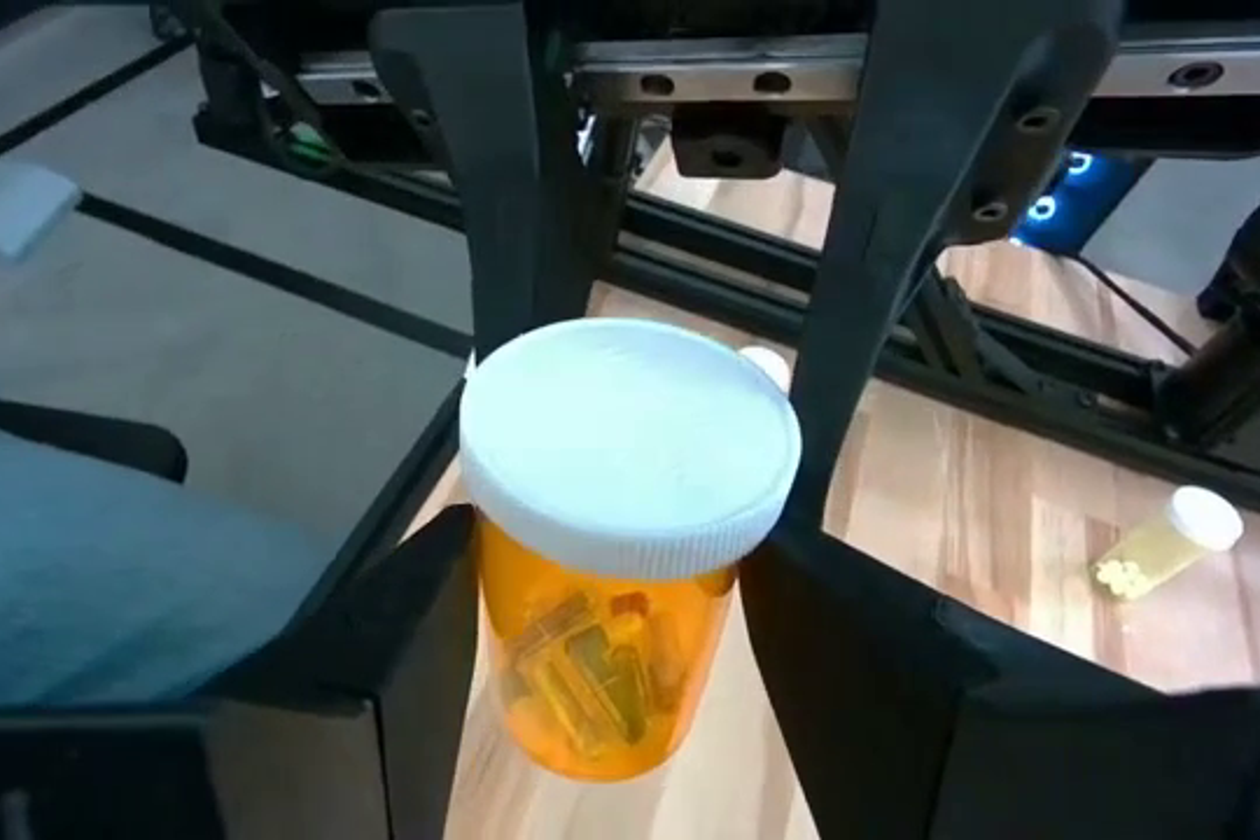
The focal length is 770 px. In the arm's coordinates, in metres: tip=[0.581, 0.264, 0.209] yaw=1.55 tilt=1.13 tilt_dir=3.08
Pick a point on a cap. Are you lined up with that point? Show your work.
Cap: at (628, 444)
Spot straight below the gripper: (627, 543)
Gap right in the picture ≈ -0.004 m
Gap up in the picture ≈ -0.005 m, after correcting for the viewing angle (in raw pixels, the point is above the landing spot)
Picture right, in the arm's axes = (cos(yaw), sin(yaw)) = (cos(1.55), sin(1.55)) = (0.021, 1.000)
Picture up, in the arm's axes = (-sin(yaw), cos(yaw)) = (-1.000, 0.021)
Move = gap right × picture right + gap up × picture up = -0.004 × (0.021, 1.000) + (-0.005) × (-1.000, 0.021) = (0.005, -0.004) m
New position = tip + move = (0.581, 0.264) + (0.005, -0.004) = (0.586, 0.260) m
Distance to move = √(0.005² + (-0.004)²) = 0.006 m
Lined up (within 0.02 m)? 0.006 < 0.02, so yes
